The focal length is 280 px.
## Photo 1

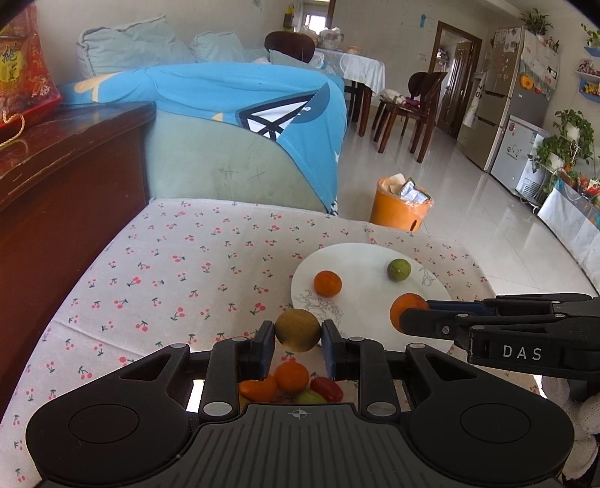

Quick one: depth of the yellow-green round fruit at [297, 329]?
About 14.1 centimetres.
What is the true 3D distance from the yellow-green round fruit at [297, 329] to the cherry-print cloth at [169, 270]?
About 23.7 centimetres.
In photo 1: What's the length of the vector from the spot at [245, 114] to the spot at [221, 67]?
About 8.7 centimetres.
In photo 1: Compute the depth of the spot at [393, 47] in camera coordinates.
About 331.8 centimetres.
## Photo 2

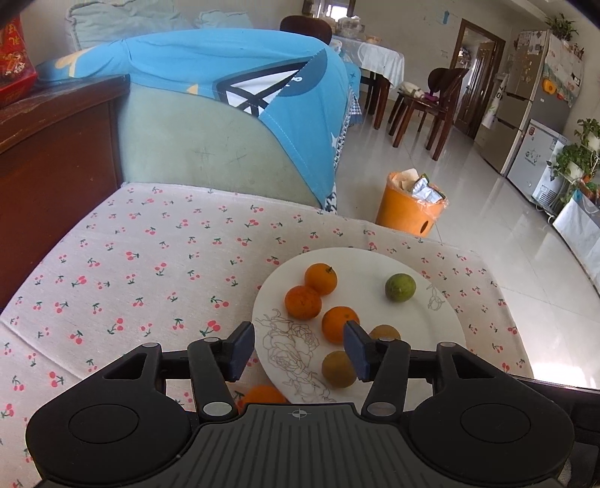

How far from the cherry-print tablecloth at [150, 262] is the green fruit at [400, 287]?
About 25.6 centimetres.
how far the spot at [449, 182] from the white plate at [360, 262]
About 171.2 centimetres.
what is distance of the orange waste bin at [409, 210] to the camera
About 72.5 centimetres.
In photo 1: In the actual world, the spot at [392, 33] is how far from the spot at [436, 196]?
About 361.8 centimetres.
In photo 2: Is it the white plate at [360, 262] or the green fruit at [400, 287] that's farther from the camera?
The white plate.
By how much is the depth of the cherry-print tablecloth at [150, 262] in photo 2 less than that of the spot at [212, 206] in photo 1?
17.5 centimetres.
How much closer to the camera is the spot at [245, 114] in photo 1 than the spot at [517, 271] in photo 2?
66.8 centimetres.
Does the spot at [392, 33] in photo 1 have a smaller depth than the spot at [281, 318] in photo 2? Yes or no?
No.
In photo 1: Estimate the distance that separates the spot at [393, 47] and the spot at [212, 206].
About 464.7 centimetres.
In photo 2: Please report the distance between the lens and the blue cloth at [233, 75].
About 26.8 centimetres.
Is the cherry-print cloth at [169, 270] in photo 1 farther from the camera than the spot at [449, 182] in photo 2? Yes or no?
No.
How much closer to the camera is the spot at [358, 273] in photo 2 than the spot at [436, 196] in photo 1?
125.7 centimetres.
